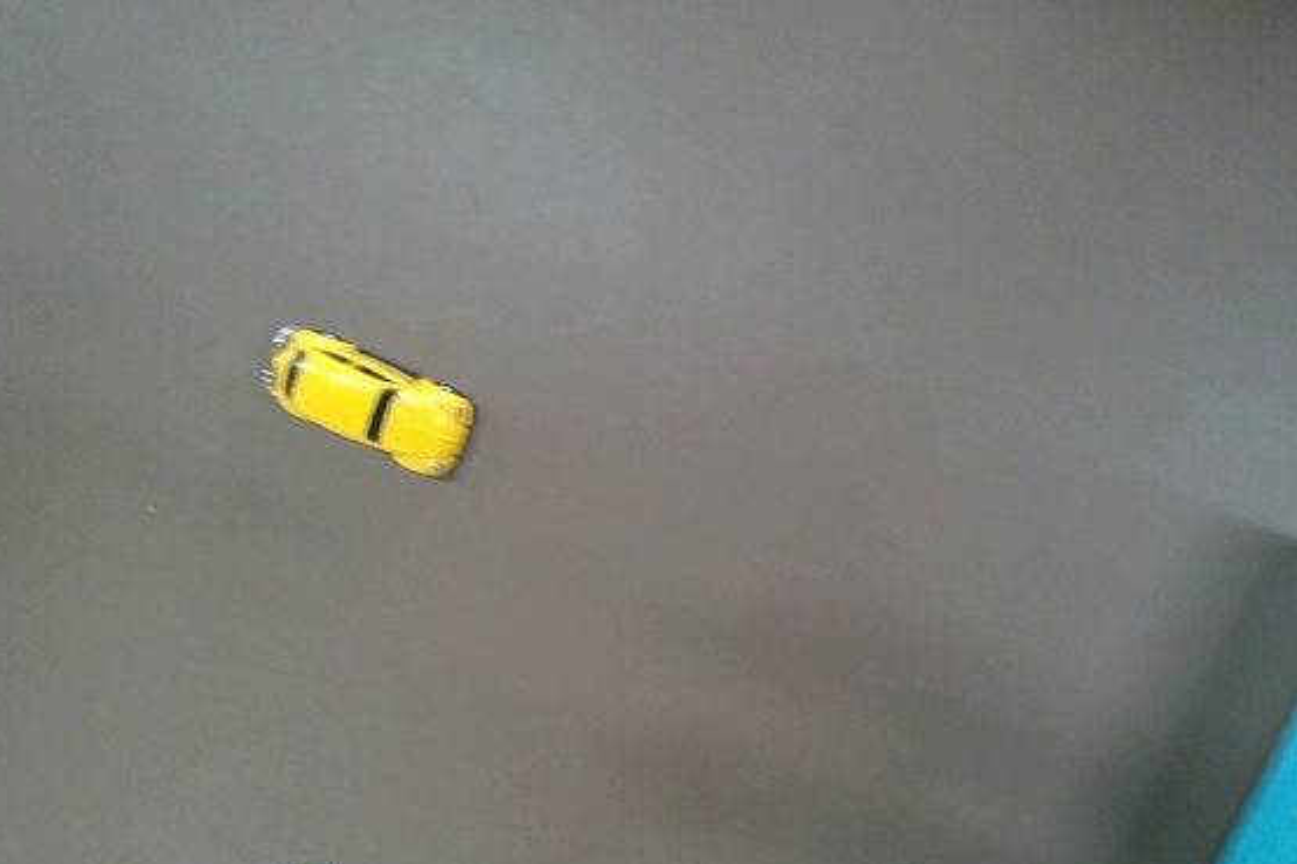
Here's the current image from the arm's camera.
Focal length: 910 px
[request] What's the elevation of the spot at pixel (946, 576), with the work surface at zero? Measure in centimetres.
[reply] Roughly 0.0cm.
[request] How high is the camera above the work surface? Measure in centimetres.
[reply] Roughly 48.6cm.
